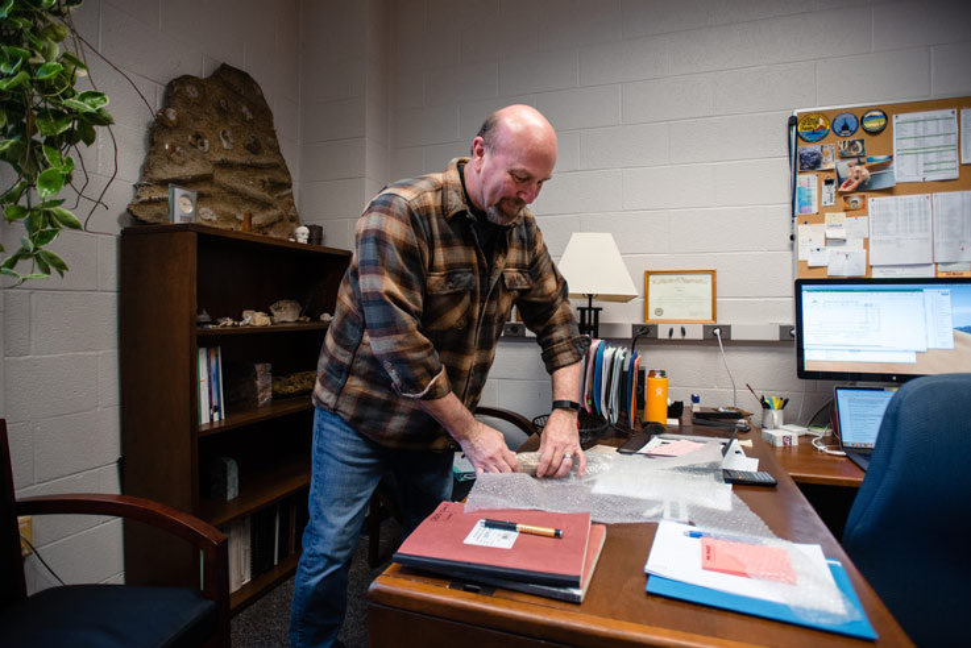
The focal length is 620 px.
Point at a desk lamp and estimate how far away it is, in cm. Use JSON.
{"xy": [594, 275], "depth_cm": 208.0}
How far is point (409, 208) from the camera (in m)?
1.358
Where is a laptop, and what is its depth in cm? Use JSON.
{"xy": [859, 420], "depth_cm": 177.2}
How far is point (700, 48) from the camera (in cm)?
233.0
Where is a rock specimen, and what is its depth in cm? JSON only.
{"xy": [218, 156], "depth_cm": 221.0}
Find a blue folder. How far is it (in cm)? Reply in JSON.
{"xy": [771, 607], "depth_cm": 81.1}
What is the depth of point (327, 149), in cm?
273.7
